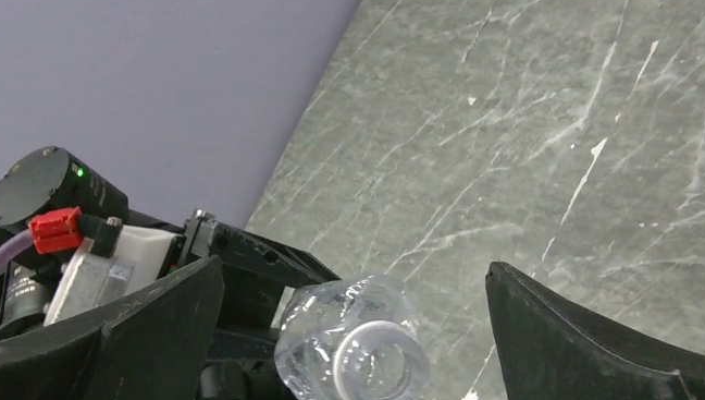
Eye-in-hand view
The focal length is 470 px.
Q1. In this picture, how far from the camera is point (539, 397)? A rough figure will do.
A1. 98mm

Q2. In this picture, how far from the camera is point (173, 124)? A rough figure will do.
A2. 741mm

Q3. In this picture, how far from the camera is point (688, 237)? A rough figure will do.
A3. 399mm

Q4. In this picture, how far from the camera is point (667, 297)? A rough figure will do.
A4. 396mm

